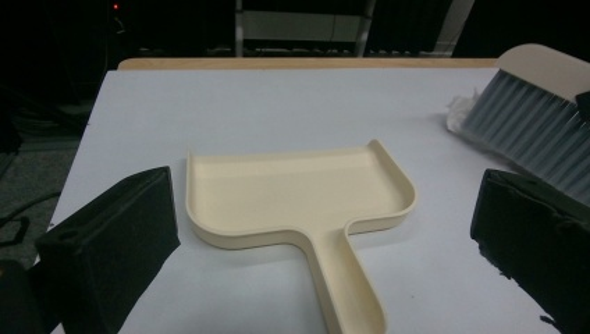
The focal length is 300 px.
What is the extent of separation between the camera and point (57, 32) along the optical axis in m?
1.07

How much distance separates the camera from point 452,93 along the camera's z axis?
44.2cm

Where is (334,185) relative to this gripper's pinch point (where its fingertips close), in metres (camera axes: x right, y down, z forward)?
(0.024, 0.008, 0.141)

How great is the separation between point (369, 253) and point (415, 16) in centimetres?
239.0

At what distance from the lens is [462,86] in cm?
47.0

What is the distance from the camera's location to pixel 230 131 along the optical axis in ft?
0.99

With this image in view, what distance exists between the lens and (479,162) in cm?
30.8

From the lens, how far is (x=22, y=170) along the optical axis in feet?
3.49

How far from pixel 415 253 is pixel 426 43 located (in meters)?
2.52

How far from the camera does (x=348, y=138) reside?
1.041ft

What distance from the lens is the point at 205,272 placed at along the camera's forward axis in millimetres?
184

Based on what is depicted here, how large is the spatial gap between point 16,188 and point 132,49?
40.98 inches

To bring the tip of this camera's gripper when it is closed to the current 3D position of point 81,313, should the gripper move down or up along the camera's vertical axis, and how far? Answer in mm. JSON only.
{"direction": "down", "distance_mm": 21}

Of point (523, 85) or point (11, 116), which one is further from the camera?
point (11, 116)

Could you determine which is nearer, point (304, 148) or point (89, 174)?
point (89, 174)

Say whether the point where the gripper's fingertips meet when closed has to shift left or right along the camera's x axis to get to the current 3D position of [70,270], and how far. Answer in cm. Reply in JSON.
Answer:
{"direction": "left", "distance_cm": 5.1}

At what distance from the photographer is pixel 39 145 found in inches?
45.60

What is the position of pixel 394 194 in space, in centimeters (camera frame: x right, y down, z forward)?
(8.3, 2.2, 25.3)

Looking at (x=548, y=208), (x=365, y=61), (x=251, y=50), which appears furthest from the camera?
(x=251, y=50)

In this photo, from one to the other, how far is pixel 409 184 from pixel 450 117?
178 mm

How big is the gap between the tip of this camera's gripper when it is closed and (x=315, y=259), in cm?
8.9

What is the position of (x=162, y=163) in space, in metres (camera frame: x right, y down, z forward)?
(-0.113, -0.003, 0.257)

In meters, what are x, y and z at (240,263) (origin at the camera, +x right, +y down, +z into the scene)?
(-0.035, 0.061, 0.191)

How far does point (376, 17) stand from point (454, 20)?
677 millimetres

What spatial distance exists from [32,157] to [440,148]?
54.35 inches

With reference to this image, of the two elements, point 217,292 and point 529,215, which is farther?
point 217,292

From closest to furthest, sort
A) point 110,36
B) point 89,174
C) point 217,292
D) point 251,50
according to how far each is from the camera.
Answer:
point 217,292
point 89,174
point 110,36
point 251,50
